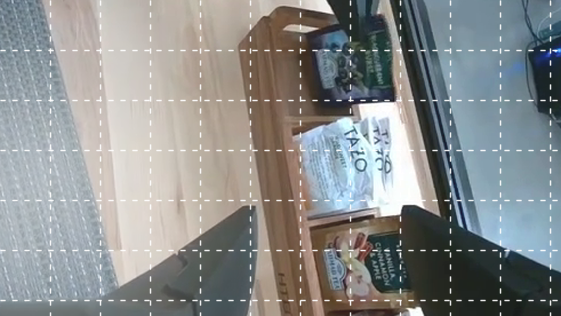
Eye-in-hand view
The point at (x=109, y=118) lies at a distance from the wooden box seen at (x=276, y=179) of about 4.9 inches.
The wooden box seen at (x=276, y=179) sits 11.1 inches from the camera.
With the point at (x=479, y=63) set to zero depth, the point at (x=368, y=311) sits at -67.4 inches.
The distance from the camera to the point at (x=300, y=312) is 10.4 inches.
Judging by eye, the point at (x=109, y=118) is 10.3 inches from the camera.
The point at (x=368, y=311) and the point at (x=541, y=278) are 9.3 inches apart.
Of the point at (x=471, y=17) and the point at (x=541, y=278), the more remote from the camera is the point at (x=471, y=17).
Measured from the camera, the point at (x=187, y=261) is 2.8 inches away.
